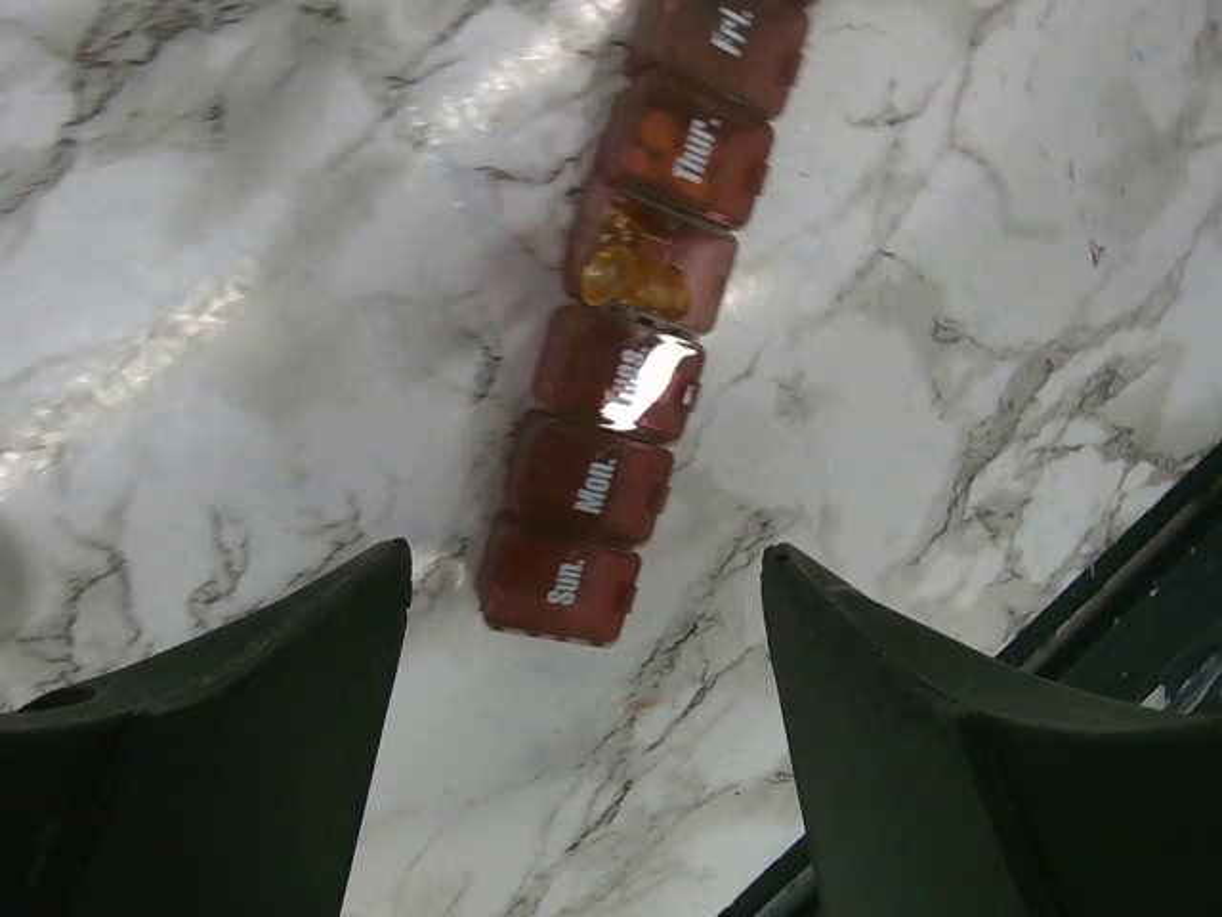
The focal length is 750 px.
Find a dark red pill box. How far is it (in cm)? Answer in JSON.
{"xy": [545, 583], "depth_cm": 19.1}
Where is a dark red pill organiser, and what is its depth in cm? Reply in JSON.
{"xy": [680, 163], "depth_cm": 18.1}
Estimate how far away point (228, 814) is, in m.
0.081
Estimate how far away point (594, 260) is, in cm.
18.0
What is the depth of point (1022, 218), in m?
0.247
